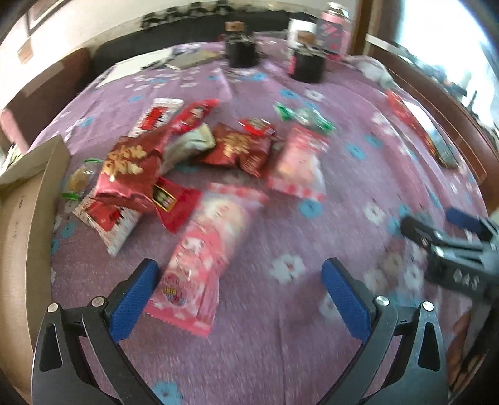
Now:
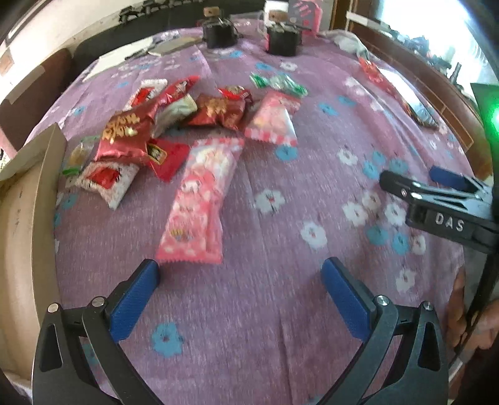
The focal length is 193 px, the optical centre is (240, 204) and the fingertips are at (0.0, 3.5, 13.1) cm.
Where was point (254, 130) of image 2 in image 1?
[278, 180]
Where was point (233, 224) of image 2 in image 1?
[246, 292]
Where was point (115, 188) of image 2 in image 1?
[115, 232]
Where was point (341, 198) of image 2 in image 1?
[363, 263]
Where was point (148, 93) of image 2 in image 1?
[161, 115]
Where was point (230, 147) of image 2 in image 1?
[247, 201]
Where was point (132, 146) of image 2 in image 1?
[135, 187]
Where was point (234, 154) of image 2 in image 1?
[250, 212]
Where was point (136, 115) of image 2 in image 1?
[142, 147]
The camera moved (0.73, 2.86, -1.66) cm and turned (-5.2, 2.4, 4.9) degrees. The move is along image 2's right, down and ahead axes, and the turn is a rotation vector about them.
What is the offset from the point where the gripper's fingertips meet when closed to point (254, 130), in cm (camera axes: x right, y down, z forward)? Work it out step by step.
Same point in image 1: (278, 180)
Lens distortion: too large to triangulate
Depth ~ 14.6 cm
Right of the camera ~ 1.1 cm
Down from the camera ~ -5.9 cm
Offset = (right, down, depth) - fingertips = (1.1, -5.9, 14.6) - (0.0, 3.5, 13.1) = (1.1, -9.4, 1.5) cm
Between the fingers? no
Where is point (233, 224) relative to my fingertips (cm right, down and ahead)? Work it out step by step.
Same point in image 1: (246, 292)
Lens distortion: too large to triangulate
Depth ~ 12.4 cm
Right of the camera = (x - centre x) * depth / focal length = (233 - 240) * 12.4 / 193 = -0.4 cm
Down from the camera = (y - centre y) * depth / focal length = (224 - 204) * 12.4 / 193 = 1.3 cm
Offset = (right, down, depth) - fingertips = (-0.4, 1.3, 12.4) - (0.0, 3.5, 13.1) = (-0.4, -2.2, -0.7) cm
Between the fingers? no
